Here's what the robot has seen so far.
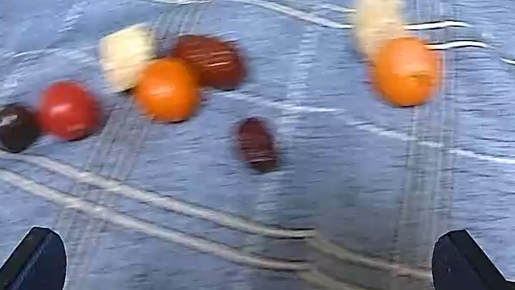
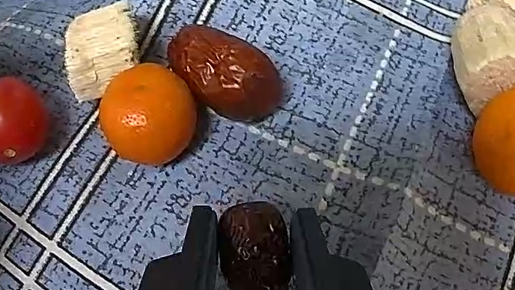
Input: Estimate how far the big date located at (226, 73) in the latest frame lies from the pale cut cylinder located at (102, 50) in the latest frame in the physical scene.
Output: About 4.3 cm apart.
